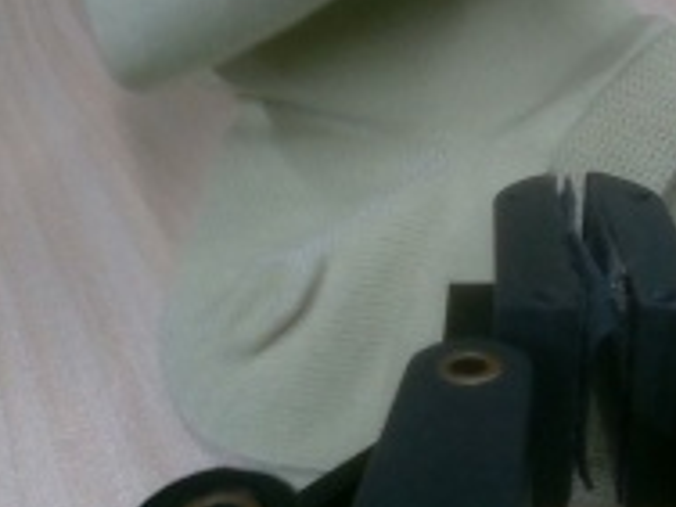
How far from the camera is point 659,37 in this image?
0.112 meters

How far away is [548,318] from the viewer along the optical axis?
0.231 feet

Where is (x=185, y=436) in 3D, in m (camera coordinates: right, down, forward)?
(-0.023, 0.029, 0.133)

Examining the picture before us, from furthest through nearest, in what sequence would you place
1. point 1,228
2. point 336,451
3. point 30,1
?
point 30,1 > point 1,228 > point 336,451

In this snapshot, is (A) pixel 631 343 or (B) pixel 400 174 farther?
(B) pixel 400 174

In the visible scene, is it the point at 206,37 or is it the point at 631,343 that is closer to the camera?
the point at 631,343

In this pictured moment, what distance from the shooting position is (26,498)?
137mm

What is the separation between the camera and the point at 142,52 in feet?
0.403

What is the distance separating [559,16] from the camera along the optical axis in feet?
0.421

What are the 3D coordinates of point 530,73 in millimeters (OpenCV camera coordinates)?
(32, -30, 125)

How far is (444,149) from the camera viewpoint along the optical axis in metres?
0.125

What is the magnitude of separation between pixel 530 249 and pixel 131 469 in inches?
3.22

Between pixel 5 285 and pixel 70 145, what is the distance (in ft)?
0.096

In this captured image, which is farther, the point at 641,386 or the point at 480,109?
the point at 480,109

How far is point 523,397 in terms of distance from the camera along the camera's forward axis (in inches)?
2.47

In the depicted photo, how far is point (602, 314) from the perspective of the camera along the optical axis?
0.244 ft

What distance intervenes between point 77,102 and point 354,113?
0.212ft

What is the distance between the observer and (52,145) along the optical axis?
0.546 ft

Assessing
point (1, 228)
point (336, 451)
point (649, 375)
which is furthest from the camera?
point (1, 228)

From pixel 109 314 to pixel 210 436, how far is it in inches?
1.35

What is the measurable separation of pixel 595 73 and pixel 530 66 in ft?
0.037

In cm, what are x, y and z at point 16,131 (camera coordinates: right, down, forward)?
(-6.3, -2.5, 17.1)

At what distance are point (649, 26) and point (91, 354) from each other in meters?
0.109
